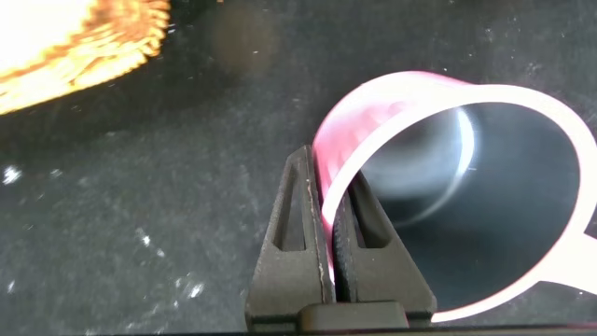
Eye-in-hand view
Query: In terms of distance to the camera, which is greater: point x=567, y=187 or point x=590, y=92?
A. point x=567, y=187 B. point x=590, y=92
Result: B
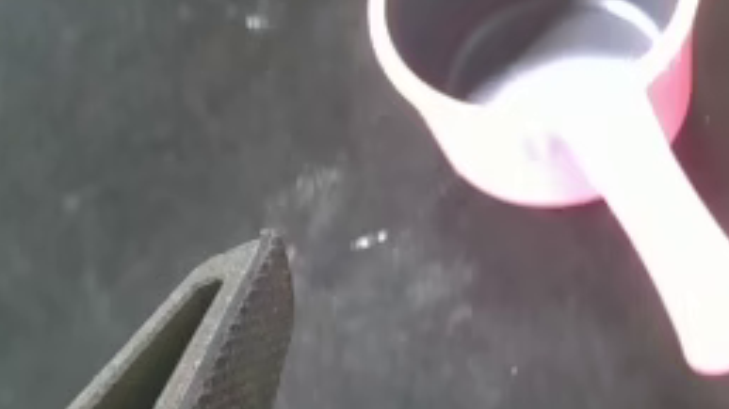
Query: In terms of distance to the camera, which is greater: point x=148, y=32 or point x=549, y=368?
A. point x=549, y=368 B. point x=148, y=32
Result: B
